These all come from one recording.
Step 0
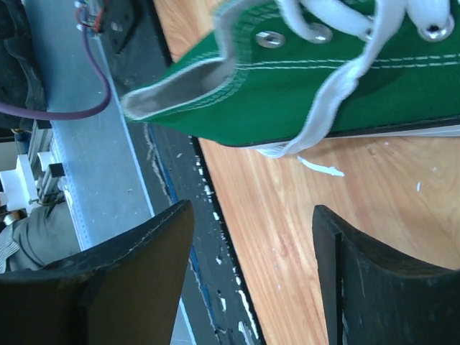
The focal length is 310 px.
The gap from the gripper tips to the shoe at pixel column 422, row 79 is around 0.090 meters.
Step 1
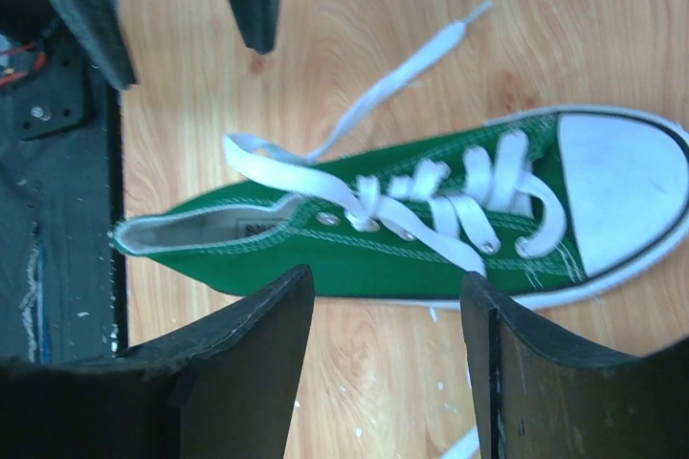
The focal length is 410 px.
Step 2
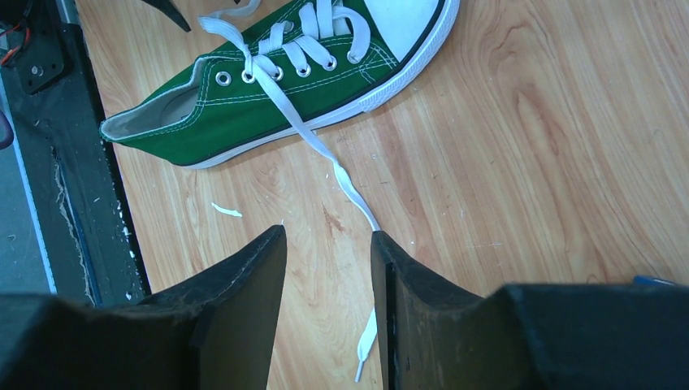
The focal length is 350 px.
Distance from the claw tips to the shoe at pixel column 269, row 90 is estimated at 0.119 meters.
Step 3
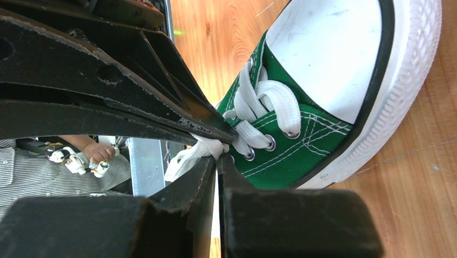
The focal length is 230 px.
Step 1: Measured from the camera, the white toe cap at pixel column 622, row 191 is 0.166 meters away.
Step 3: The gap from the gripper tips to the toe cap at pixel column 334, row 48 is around 0.090 meters.
